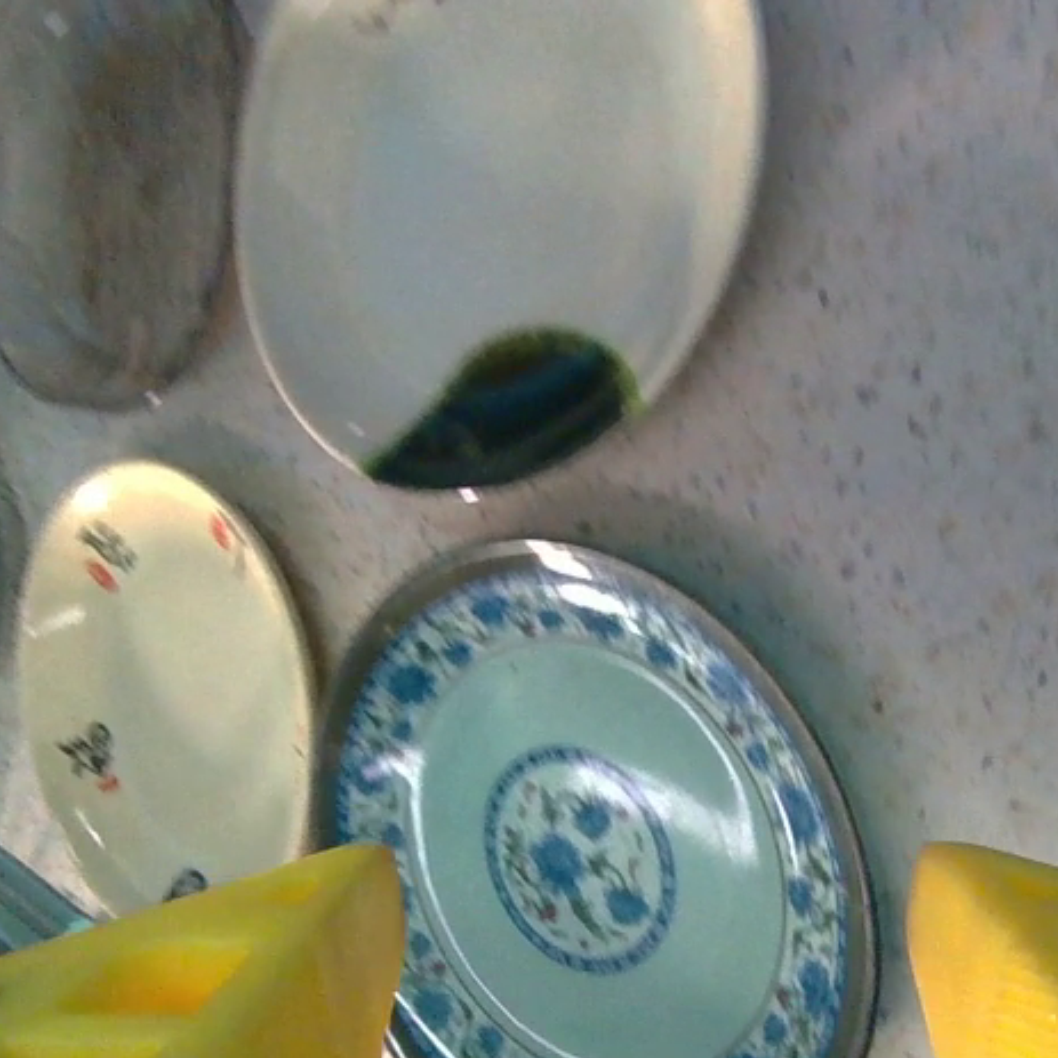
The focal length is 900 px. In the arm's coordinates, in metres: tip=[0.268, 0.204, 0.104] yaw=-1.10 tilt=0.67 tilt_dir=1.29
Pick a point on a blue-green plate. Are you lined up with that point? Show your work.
Blue-green plate: at (592, 823)
Spot straight below the gripper: (893, 722)
Offset right in the image ~ -0.069 m
Offset up in the image ~ -0.030 m
Image right, in the arm's axes = (cos(yaw), sin(yaw)) = (cos(-1.10), sin(-1.10)) = (0.454, -0.891)
Image up, in the arm's axes = (-sin(yaw), cos(yaw)) = (0.891, 0.454)
Move = offset right * image right + offset up * image up = -0.069 * (0.454, -0.891) + (-0.030) * (0.891, 0.454) = (-0.058, 0.048) m
New position = tip + move = (0.268, 0.204) + (-0.058, 0.048) = (0.210, 0.252) m
Length of the move = sqrt((-0.058)**2 + 0.048**2) = 0.075 m
Lined up (within 0.02 m)? 0.075 >= 0.02, so no
